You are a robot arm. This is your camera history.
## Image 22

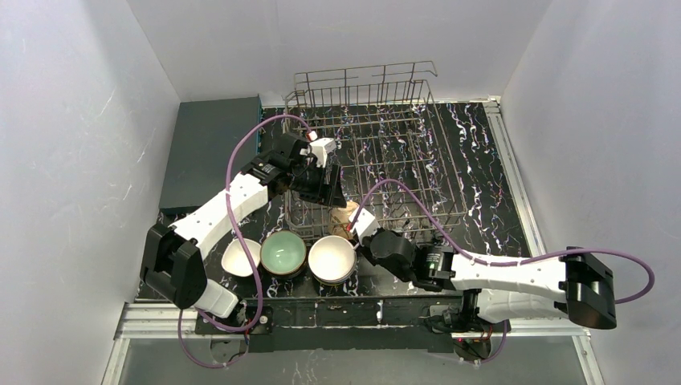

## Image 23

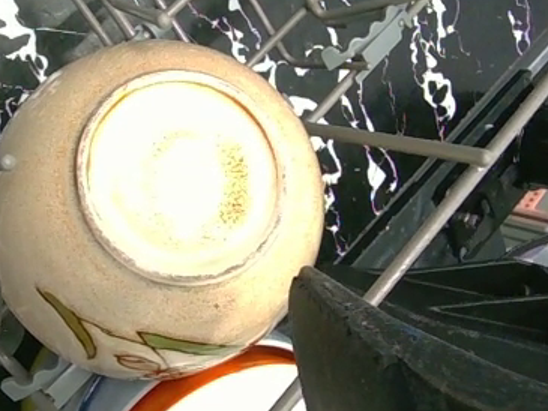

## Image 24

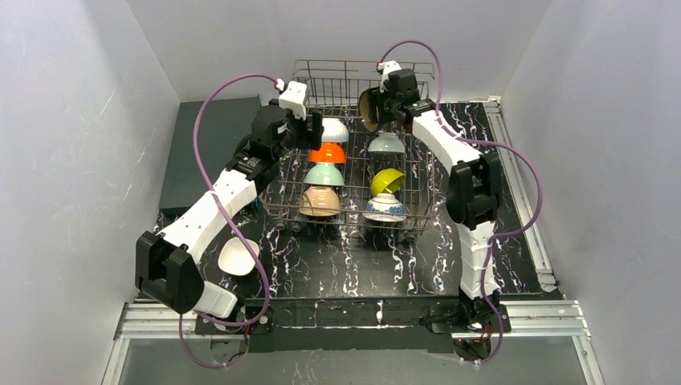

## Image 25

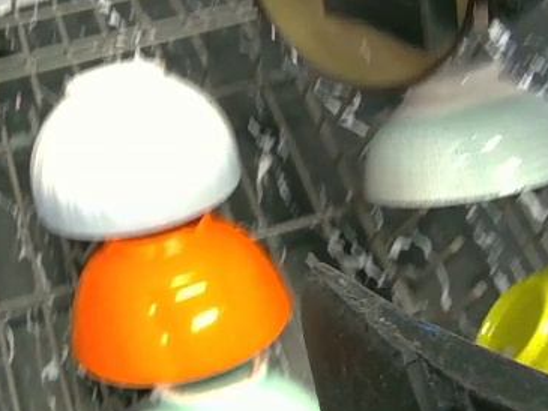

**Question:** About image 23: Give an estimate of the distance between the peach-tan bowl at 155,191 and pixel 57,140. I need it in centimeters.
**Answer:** 3

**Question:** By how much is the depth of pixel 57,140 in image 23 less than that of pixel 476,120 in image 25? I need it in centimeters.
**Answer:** 17

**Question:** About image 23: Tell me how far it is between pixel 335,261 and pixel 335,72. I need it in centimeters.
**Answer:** 12

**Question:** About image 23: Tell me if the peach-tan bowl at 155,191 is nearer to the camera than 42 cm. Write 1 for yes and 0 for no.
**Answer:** 1

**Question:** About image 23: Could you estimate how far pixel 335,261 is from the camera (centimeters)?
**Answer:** 43

